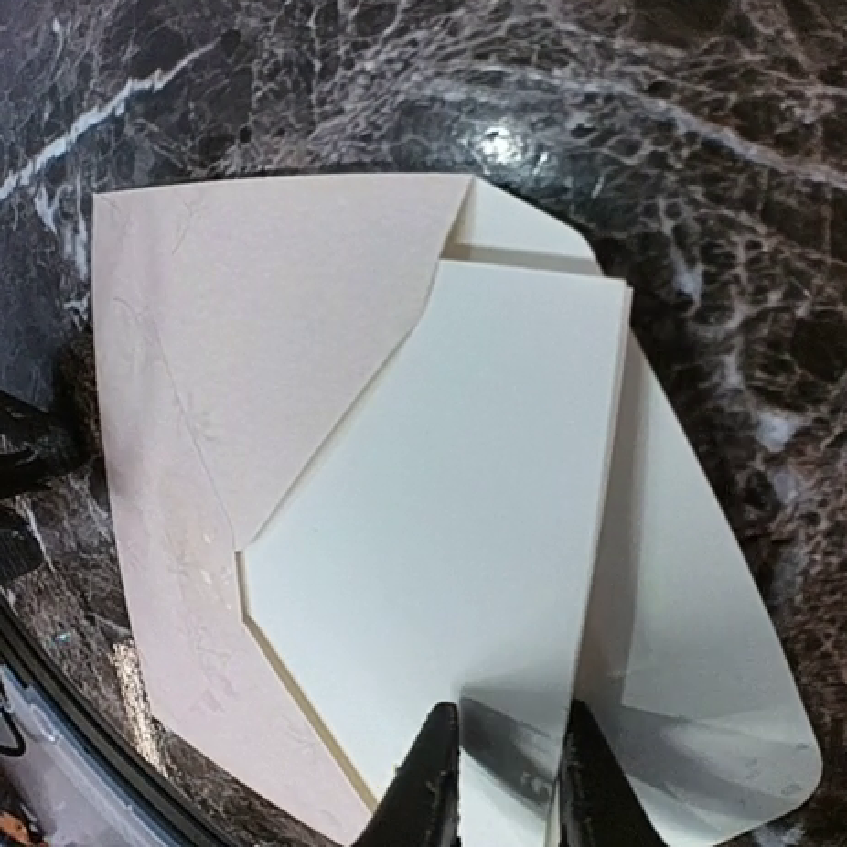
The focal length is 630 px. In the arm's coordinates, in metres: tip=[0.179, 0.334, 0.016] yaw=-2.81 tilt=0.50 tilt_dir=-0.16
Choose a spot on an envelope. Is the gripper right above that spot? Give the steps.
Envelope: at (264, 308)
Where the gripper would land: (521, 709)
Error right in the image ≈ -0.049 m
Error up in the image ≈ 0.067 m
Image right, in the arm's axes = (cos(yaw), sin(yaw)) = (cos(-2.81), sin(-2.81)) = (-0.946, -0.326)
Image up, in the arm's axes = (-sin(yaw), cos(yaw)) = (0.326, -0.946)
Move = error right * image right + error up * image up = -0.049 * (-0.946, -0.326) + 0.067 * (0.326, -0.946) = (0.068, -0.047) m
Goal = tip + move = (0.179, 0.334) + (0.068, -0.047) = (0.247, 0.287) m
Length of the move = sqrt(0.068^2 + (-0.047)^2) = 0.083 m
Lined up (within 0.02 m)? 0.083 >= 0.02, so no
